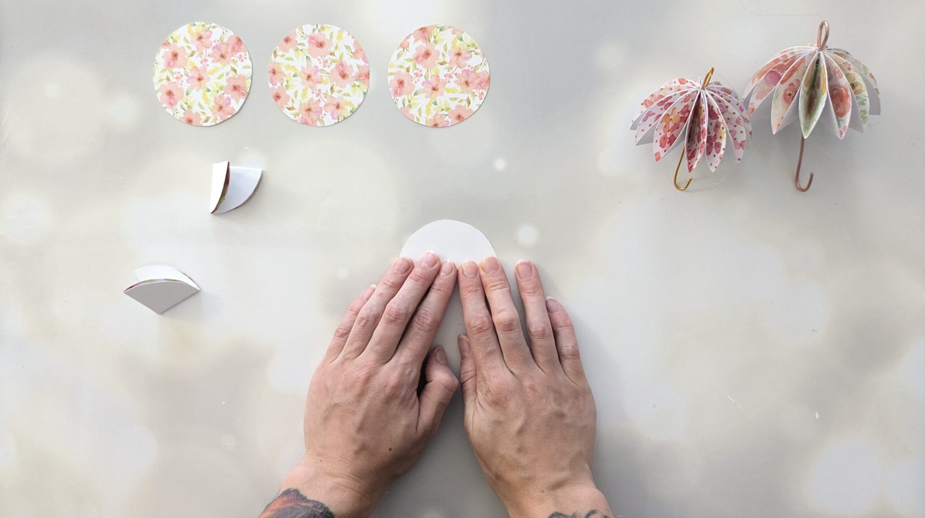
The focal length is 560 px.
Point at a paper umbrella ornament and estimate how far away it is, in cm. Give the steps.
Location: (815, 90)
Edge pixels: (745, 90), (878, 91)
Apparent size = √((878 - 745)² + (91 - 90)²) = 133 px
True size ≈ 9.2 cm
Distance from the camera = focal length × true size / apparent size = 560 × 9.2 / 133 = 38.7 cm
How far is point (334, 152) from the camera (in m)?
0.433
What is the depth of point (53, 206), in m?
0.442
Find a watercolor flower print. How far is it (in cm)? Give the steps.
Location: (202, 74)
Edge pixels: (196, 125), (208, 23)
Apparent size = √((208 - 196)² + (125 - 23)²) = 103 px
True size ≈ 7.8 cm
Distance from the camera = focal length × true size / apparent size = 560 × 7.8 / 103 = 42.4 cm
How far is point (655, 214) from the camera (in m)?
0.430
